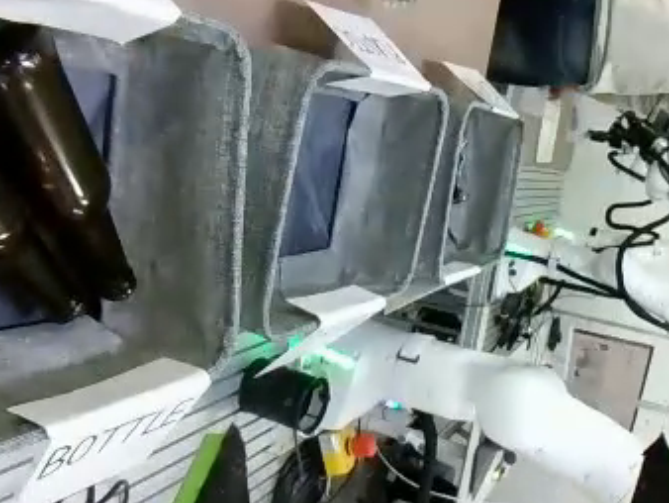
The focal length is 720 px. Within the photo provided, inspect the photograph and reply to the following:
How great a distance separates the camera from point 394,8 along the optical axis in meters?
0.81

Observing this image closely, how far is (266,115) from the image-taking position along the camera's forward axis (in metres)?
0.52

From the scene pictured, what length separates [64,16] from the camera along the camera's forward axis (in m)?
0.34

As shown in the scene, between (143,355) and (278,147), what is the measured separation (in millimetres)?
175

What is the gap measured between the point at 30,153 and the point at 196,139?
126 millimetres

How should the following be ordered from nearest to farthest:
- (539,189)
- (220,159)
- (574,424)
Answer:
(220,159) < (574,424) < (539,189)

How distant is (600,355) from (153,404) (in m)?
2.67

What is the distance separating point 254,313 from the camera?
0.54 m

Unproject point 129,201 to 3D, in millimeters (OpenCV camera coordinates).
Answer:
(-143, -36, 486)

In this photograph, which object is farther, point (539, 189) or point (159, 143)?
point (539, 189)

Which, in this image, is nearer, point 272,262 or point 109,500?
point 272,262

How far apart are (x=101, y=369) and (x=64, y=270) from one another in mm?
73

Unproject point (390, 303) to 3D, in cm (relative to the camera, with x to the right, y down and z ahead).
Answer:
(6.1, 5.7, 78.2)

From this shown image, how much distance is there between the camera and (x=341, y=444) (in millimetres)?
1153

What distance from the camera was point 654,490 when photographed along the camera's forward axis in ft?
0.41

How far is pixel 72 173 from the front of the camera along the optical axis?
392mm

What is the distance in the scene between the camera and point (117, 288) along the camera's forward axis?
1.520 feet

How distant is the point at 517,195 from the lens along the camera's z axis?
87.12 inches

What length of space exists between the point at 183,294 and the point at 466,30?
0.71 metres

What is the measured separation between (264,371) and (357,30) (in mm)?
518

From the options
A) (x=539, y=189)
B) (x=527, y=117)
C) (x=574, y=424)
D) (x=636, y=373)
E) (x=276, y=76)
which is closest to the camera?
(x=276, y=76)

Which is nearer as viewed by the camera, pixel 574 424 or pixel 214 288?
pixel 214 288

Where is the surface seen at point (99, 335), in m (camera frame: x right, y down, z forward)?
(-0.161, 0.056, 0.471)
